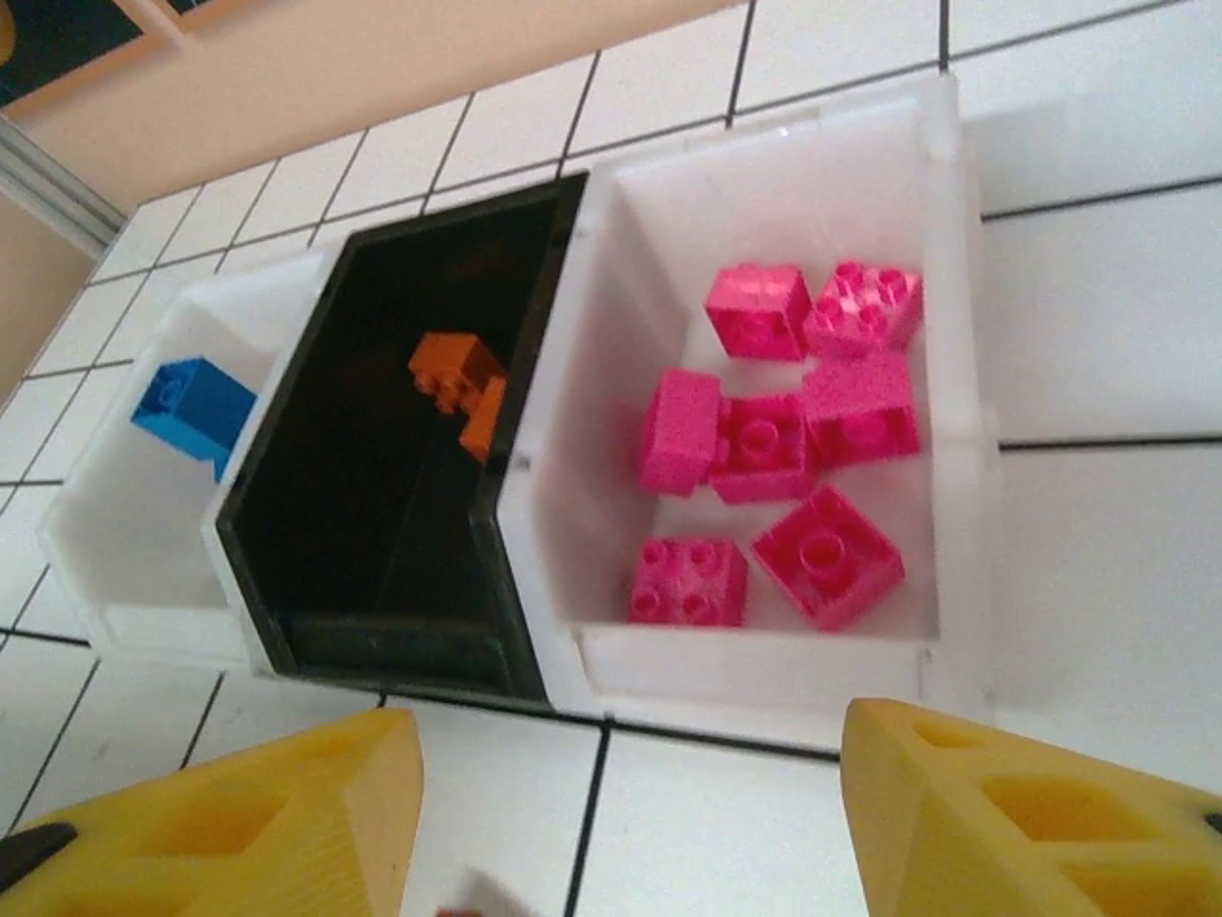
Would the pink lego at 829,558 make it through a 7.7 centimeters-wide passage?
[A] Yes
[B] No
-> A
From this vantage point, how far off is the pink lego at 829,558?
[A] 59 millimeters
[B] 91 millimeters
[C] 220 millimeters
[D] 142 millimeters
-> C
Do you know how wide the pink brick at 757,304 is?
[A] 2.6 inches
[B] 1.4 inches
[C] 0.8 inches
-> B
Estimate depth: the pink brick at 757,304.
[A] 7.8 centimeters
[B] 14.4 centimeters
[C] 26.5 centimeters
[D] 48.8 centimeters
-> C
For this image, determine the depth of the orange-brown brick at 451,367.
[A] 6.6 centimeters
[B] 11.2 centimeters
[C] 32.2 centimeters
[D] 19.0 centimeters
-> C
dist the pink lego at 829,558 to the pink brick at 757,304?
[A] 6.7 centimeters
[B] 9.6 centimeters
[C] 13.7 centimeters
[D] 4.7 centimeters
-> B
